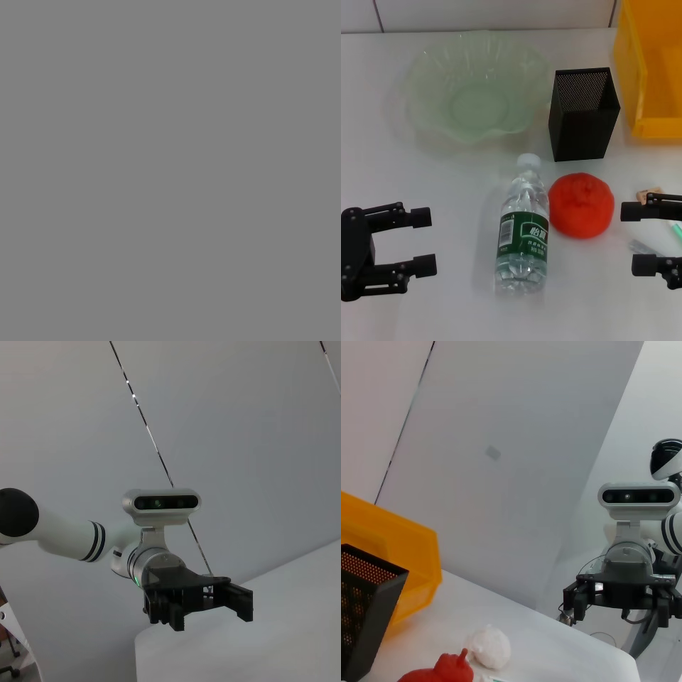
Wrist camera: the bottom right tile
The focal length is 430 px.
### Across, is the paper ball near <490, 647> bigger than 100 mm? (Y/N)
N

### Camera-to-yellow bin near <367, 533> range? No need to be exact. Tell me briefly.
Somewhere near 472 mm.

